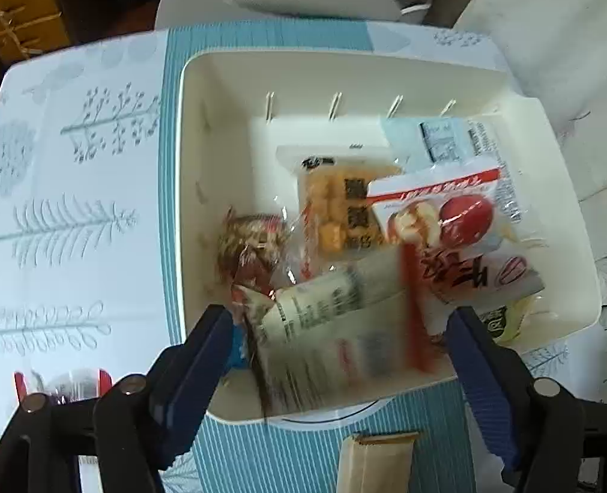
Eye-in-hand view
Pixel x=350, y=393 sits 20.5 centimeters from the camera.
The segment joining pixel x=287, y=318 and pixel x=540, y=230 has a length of 23.3 centimeters.
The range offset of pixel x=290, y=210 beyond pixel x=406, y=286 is 7.6 centimeters.
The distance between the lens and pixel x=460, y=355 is 9.8 centimeters.
